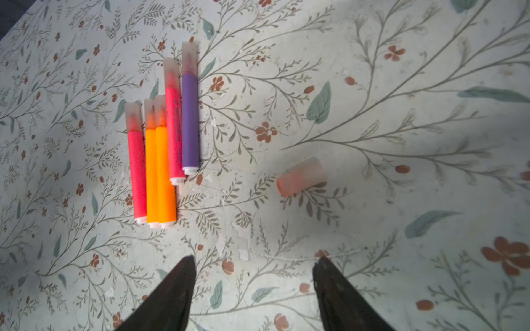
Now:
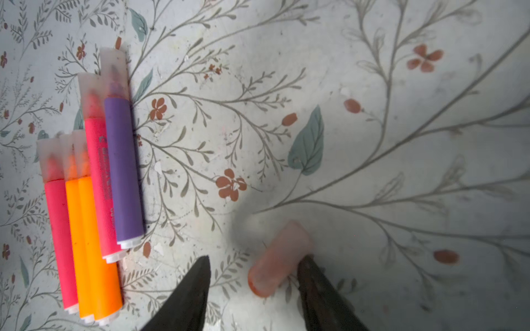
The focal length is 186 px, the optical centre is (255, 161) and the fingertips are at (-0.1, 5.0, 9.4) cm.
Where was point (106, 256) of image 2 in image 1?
[172, 178]
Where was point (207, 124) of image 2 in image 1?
[252, 93]
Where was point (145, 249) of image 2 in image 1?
[198, 179]
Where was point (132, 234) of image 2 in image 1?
[193, 164]
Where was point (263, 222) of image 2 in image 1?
[286, 155]
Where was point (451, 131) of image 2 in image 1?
[408, 95]
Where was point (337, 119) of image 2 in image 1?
[339, 89]
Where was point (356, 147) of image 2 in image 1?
[351, 106]
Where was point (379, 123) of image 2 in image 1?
[366, 90]
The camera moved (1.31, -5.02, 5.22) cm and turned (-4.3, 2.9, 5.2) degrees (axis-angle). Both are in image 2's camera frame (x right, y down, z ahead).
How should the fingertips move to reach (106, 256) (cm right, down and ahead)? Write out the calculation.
In image 1: (172, 178)
Lens distortion: small
Corrected for the turn = (172, 178) rotated by (4.3, -2.9, -5.2) degrees = (162, 172)
Disparity in y = 172 − 256 = -84 px
Pixels from centre = 172 − 161 = 11 px
Depth = (focal length × move down − pixels from centre × move ahead) ÷ disparity = (186 × (-5.02) − 11 × 5.22) ÷ (-84) = (-933.72 − 57.42) ÷ (-84) = -991.14 ÷ (-84) = 11.8 cm
Right of the camera ≈ -9.5 cm
Down from the camera ≈ 5.6 cm
Offset = (right, down, depth) − fingertips = (-9.5, 5.6, 11.8) − (-0.1, 5.0, 9.4) = (-9.4, 0.6, 2.4) cm
Between the fingers? no
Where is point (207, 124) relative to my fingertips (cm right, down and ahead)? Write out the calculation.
In image 1: (252, 93)
Lens distortion: small, but non-square pixels can throw off triangulation
Estimated depth ≈ 11.8 cm
Right of the camera ≈ -3.0 cm
Down from the camera ≈ -2.2 cm
Offset = (right, down, depth) − fingertips = (-3.0, -2.2, 11.8) − (-0.1, 5.0, 9.4) = (-2.9, -7.2, 2.4) cm
Between the fingers? no
